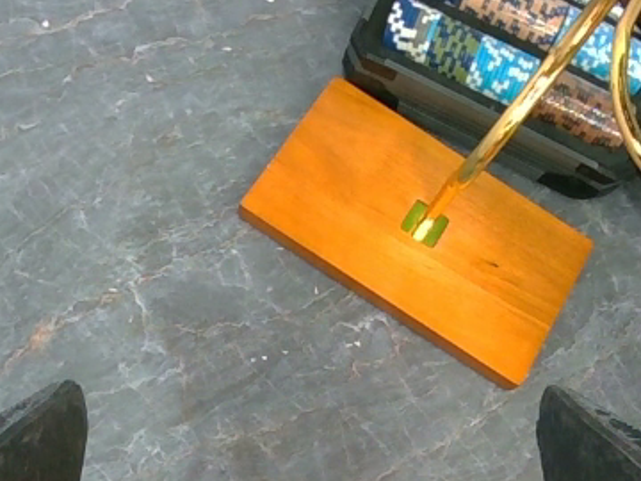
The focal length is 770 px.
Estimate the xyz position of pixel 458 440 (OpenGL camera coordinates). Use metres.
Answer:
(0.088, -0.127, -0.478)

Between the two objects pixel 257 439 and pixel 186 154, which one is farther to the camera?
pixel 186 154

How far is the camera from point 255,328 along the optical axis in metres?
0.483

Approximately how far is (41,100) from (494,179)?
30.5 centimetres

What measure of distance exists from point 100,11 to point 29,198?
0.147m

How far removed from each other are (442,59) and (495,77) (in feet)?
0.119

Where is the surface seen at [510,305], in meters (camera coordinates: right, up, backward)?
(0.123, -0.043, -0.497)

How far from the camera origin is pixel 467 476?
471 mm

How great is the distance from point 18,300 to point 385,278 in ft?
0.740

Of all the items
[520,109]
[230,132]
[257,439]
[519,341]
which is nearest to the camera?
[520,109]

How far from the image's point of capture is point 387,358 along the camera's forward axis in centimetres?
49.0

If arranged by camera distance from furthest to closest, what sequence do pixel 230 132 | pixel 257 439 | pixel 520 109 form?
pixel 230 132 > pixel 257 439 > pixel 520 109

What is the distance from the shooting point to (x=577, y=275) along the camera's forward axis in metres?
0.514

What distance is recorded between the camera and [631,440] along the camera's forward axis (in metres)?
0.111

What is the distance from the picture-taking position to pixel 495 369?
0.481m

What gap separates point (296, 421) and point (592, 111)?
0.278 m

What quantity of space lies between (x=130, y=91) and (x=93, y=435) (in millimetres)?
230

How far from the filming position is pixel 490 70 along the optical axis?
0.507 m

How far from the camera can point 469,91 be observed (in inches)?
20.19

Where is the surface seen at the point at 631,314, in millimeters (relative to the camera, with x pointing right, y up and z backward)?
(217, -52, -533)

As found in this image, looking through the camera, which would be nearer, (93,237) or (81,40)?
(93,237)

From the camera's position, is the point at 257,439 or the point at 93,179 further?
the point at 93,179

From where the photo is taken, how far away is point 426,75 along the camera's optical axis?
0.511m
